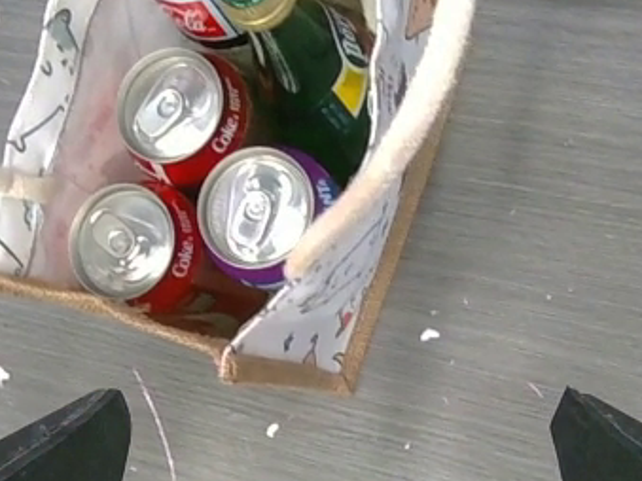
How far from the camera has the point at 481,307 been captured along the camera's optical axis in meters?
0.41

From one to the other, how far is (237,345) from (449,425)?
0.588 feet

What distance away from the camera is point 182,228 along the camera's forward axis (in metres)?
0.34

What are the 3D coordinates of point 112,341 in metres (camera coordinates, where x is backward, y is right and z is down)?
(-0.465, -0.130, 0.064)

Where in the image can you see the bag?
(360, 275)

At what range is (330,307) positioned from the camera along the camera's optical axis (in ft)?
1.08

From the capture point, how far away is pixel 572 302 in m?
0.39

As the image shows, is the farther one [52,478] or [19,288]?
[19,288]

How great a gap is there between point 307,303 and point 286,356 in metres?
0.03

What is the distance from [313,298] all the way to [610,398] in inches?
7.32

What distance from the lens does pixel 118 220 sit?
34.5 centimetres

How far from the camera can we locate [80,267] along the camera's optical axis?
347 millimetres

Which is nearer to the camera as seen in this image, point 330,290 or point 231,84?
point 330,290

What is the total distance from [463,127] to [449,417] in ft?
0.54

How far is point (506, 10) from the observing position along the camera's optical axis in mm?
434

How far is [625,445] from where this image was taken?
0.359 feet

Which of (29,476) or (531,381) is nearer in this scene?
(29,476)

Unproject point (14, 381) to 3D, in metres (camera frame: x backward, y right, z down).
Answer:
(-0.480, -0.198, 0.092)
